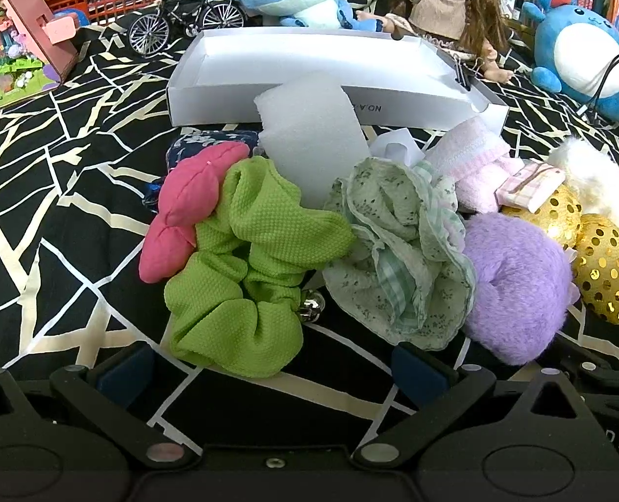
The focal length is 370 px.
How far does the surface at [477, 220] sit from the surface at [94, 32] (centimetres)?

About 55.3 cm.

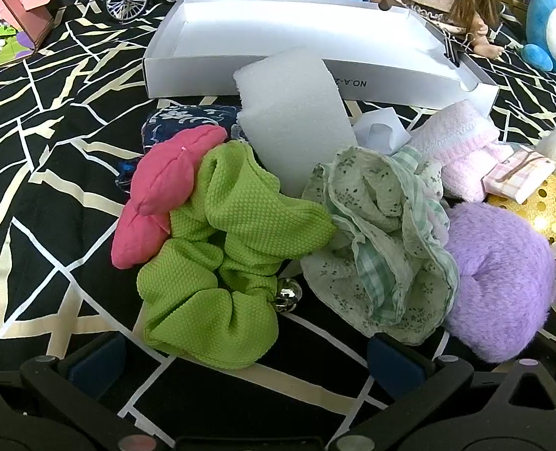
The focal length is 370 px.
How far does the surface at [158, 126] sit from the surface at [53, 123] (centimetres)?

About 12.3 cm.

